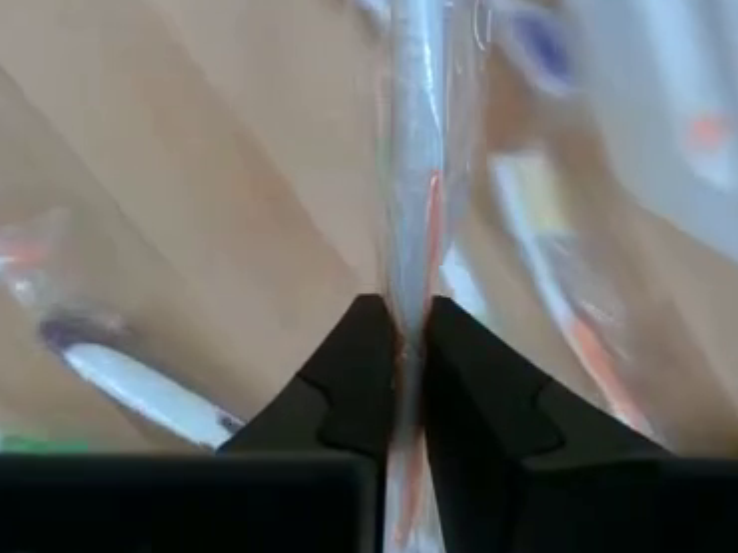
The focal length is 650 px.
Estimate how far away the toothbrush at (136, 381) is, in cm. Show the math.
Physical size ≈ 1.5 cm
Edges: (121, 405), (148, 365)
Apparent size = sqrt((148 - 121)^2 + (405 - 365)^2) = 48 px
Depth = focal length * physical size / apparent size = 650 * 1.5 / 48 = 20.3 cm
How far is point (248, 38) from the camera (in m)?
0.186
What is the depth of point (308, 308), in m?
0.209
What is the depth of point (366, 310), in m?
0.098
